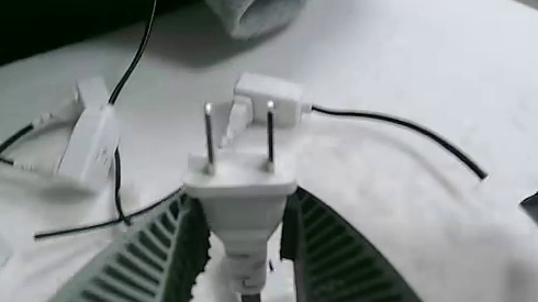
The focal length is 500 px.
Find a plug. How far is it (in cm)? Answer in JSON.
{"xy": [243, 188], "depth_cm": 11.6}
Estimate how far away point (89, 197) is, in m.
0.309
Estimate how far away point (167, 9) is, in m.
0.446
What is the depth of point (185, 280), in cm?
10.3
